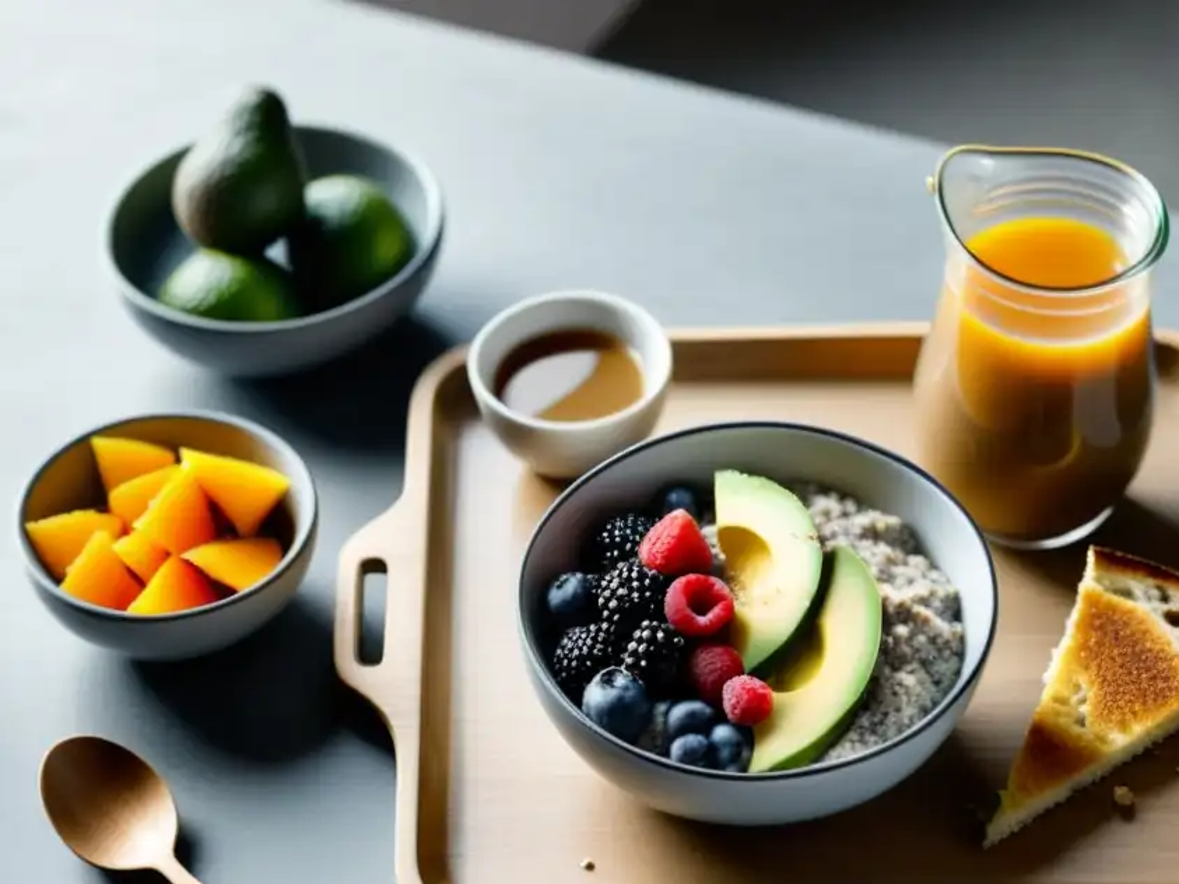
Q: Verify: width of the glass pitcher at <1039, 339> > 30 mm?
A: yes
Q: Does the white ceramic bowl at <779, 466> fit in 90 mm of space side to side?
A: no
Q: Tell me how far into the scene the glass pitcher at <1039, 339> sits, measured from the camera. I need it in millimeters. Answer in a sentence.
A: It's 861 mm away.
